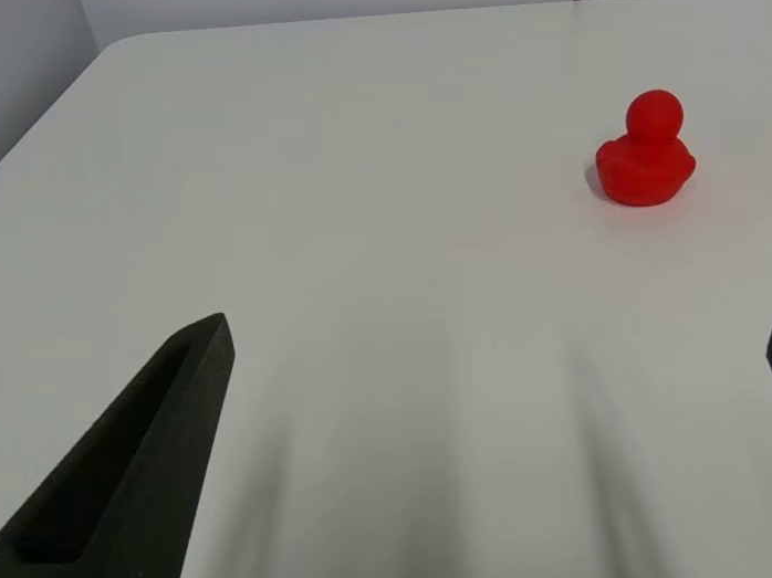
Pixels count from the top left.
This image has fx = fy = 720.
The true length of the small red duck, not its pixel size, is 0.048 m.
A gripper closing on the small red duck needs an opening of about 0.034 m.
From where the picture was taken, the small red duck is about 0.320 m away.
